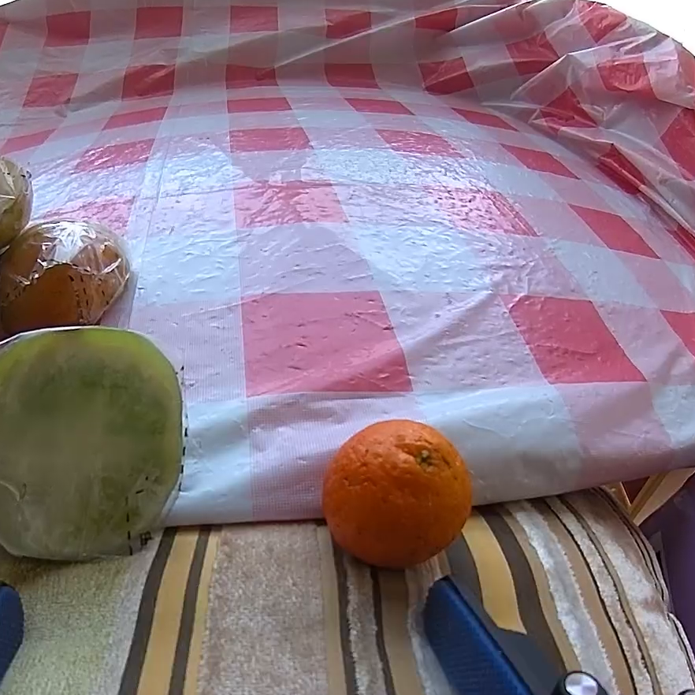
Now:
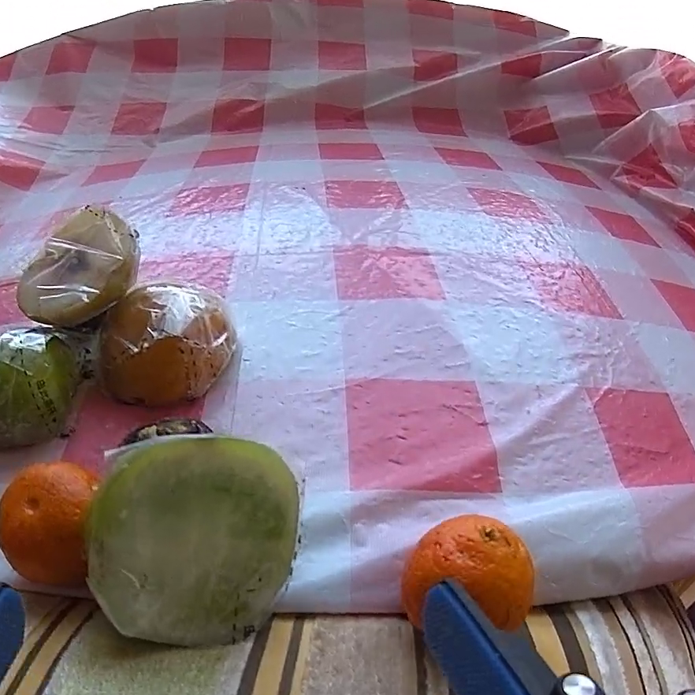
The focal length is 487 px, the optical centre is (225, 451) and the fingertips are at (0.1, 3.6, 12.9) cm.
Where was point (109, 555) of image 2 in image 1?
out of view
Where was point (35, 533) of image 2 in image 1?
out of view
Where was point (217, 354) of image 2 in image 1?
[108, 282]
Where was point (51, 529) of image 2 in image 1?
out of view
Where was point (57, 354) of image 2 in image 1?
out of view
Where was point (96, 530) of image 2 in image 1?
out of view
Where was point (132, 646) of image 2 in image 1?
[27, 570]
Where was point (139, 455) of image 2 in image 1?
[5, 354]
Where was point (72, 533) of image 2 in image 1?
out of view
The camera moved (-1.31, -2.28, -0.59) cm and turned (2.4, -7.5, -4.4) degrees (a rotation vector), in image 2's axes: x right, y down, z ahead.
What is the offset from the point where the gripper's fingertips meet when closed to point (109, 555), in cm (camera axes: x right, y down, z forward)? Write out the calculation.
Same point in image 1: out of view, so can't triangulate
Depth by eye ≈ 11.6 cm
Right of the camera ≈ -2.9 cm
Down from the camera ≈ 2.6 cm
From the fingertips = (right, down, depth) - fingertips = (-2.9, 2.6, 11.6) - (0.1, 3.6, 12.9) = (-3.0, -1.0, -1.3) cm
Would the fingertips close on that exact spot? maybe
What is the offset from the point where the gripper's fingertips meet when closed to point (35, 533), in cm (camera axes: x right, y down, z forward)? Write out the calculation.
Same point in image 1: out of view, so can't triangulate
Depth by eye ≈ 13.5 cm
Right of the camera ≈ -5.6 cm
Down from the camera ≈ 2.4 cm
From the fingertips = (right, down, depth) - fingertips = (-5.6, 2.4, 13.5) - (0.1, 3.6, 12.9) = (-5.7, -1.2, 0.6) cm
Would the fingertips close on that exact spot? no
